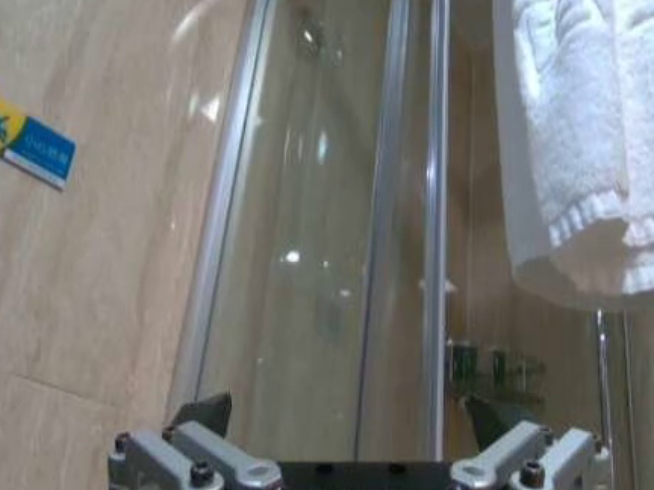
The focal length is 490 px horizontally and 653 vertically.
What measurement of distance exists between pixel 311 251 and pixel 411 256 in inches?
9.99

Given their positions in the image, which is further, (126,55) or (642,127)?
(126,55)

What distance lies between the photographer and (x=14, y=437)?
0.642 metres

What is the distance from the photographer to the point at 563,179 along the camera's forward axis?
15.12 inches

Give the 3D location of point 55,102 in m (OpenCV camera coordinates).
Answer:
(-0.417, -0.164, 0.751)

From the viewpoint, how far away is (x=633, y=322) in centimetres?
114.5

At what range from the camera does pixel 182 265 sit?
859 millimetres

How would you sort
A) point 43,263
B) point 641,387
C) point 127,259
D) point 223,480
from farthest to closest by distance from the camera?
point 641,387 → point 127,259 → point 43,263 → point 223,480

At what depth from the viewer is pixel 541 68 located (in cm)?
43.3

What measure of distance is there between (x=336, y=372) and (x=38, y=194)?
0.477 m

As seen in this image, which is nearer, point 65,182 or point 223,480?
point 223,480

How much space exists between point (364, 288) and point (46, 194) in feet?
1.595

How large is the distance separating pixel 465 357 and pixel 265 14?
863mm

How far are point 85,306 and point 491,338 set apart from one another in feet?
3.532

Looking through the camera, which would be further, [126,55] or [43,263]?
[126,55]

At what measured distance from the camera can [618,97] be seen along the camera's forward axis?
1.259ft

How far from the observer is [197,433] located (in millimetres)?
153

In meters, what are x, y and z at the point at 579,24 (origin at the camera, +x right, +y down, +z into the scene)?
(0.210, -0.138, 0.411)

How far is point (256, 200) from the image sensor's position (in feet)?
3.003

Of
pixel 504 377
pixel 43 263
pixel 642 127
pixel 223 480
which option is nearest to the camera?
pixel 223 480

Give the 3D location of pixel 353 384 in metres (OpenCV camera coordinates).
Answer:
(0.030, 0.122, 0.569)

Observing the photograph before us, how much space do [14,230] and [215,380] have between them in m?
0.334

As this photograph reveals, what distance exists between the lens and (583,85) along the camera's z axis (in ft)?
1.291
